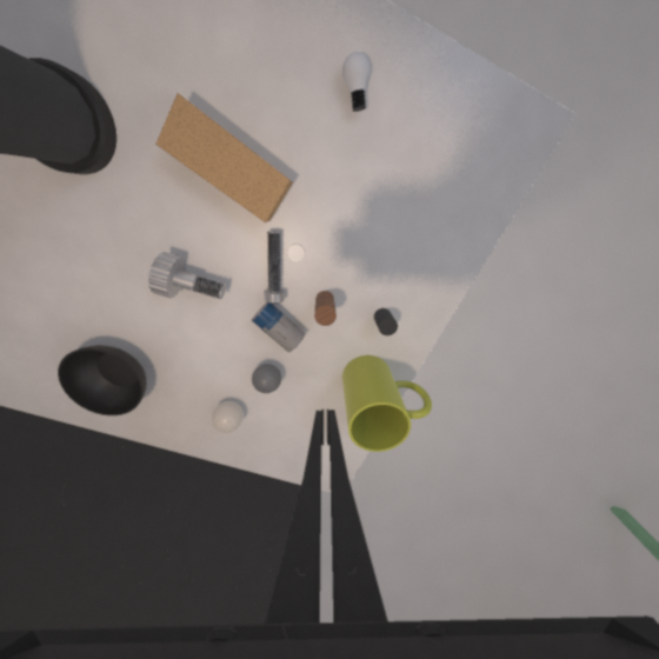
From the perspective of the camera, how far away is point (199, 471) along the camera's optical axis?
702 millimetres

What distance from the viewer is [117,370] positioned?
39.6 cm

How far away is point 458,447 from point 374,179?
4.549 feet

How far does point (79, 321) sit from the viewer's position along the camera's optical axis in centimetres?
37.2

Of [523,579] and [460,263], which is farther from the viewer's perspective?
[523,579]

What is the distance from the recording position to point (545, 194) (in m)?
0.941

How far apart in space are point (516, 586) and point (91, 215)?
273.5cm

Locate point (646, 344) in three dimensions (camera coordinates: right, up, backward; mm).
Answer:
(1274, -59, -1170)

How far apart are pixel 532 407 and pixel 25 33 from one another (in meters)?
1.666

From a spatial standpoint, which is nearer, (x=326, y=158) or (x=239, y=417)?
(x=326, y=158)

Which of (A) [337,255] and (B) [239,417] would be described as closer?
(A) [337,255]

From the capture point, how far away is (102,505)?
56.6 cm

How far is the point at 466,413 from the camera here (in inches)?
50.63

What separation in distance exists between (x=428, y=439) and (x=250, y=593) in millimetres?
1006

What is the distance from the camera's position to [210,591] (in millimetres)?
517

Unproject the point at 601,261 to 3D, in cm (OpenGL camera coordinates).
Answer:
(96.5, 24.0, -103.2)

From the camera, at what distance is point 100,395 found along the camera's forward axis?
39.6 cm

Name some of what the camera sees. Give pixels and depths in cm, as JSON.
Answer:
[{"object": "ball", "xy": [266, 378], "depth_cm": 36.9}, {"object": "mug", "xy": [378, 420], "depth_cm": 37.5}, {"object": "battery", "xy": [278, 327], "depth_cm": 34.7}, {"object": "bolt", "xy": [273, 270], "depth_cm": 33.4}, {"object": "cylinder", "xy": [325, 308], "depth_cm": 31.1}, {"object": "coin", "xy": [295, 252], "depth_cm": 34.2}]
